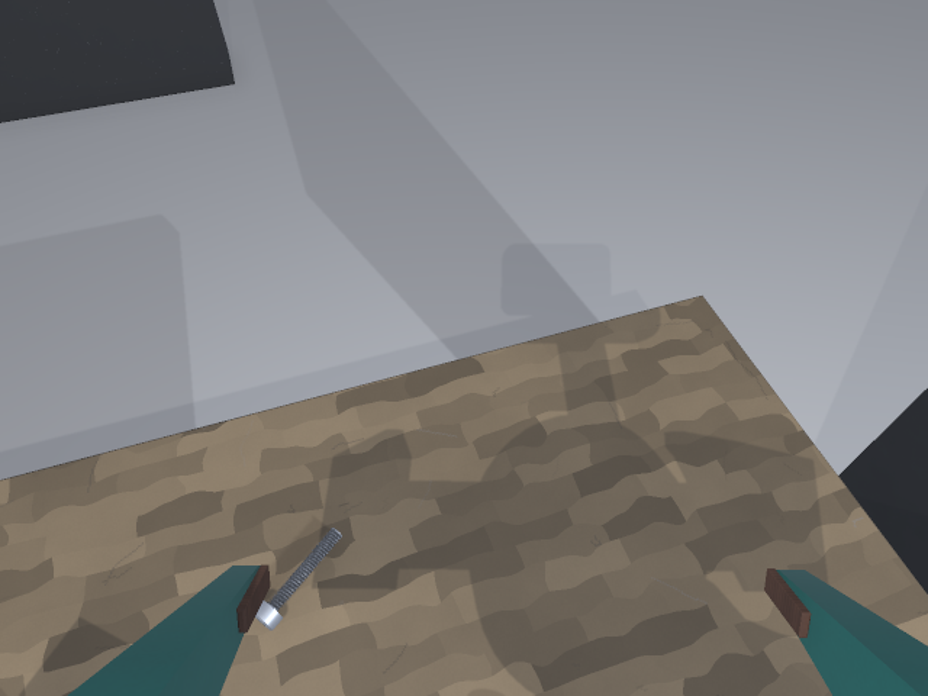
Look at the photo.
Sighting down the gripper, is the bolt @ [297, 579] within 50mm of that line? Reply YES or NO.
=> NO
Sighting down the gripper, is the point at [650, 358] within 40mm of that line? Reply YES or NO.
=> NO
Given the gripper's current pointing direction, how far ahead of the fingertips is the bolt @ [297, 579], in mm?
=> The approach depth from the fingertips to the bolt @ [297, 579] is about 110mm.
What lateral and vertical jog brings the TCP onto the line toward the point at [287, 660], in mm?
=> The end effector points straight at the point at [287, 660] after shifting 78mm left and 98mm down.
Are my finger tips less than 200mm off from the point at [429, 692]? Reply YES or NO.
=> YES
